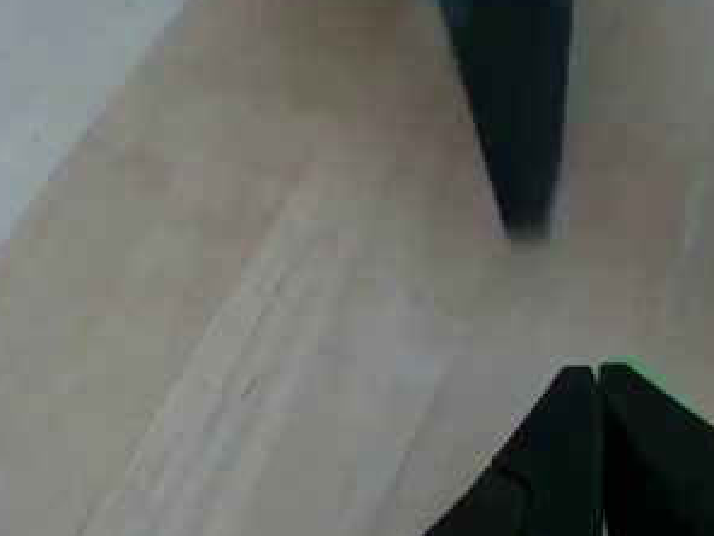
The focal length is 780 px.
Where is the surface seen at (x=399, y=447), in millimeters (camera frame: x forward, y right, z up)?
(148, 8, -34)

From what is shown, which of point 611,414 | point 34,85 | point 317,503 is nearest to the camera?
point 611,414

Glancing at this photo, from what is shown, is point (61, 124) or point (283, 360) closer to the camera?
point (283, 360)

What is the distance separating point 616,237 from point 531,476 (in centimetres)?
10.1

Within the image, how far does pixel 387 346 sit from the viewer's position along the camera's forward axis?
157mm

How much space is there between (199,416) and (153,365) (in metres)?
0.014

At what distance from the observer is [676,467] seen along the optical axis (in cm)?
7.0

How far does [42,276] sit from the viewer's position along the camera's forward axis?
17.0cm

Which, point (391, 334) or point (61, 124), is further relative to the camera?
point (61, 124)

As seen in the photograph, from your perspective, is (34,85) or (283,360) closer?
(283,360)

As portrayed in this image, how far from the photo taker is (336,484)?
147 mm

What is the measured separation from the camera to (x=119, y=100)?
0.187 meters

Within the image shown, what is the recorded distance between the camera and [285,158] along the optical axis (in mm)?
177

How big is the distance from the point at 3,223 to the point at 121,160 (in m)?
0.026

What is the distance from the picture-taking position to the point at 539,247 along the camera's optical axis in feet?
0.530

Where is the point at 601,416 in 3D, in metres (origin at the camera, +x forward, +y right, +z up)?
(0.085, 0.028, -0.017)

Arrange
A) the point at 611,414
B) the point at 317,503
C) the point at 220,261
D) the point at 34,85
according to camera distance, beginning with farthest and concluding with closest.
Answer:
the point at 34,85
the point at 220,261
the point at 317,503
the point at 611,414

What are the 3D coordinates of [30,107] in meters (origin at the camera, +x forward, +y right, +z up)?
(0.188, -0.070, 0.035)

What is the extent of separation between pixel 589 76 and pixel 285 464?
109 mm

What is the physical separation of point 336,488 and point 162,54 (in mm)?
107

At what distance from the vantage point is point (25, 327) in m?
0.166

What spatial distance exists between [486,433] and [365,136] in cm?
7.1

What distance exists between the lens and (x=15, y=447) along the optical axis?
157mm
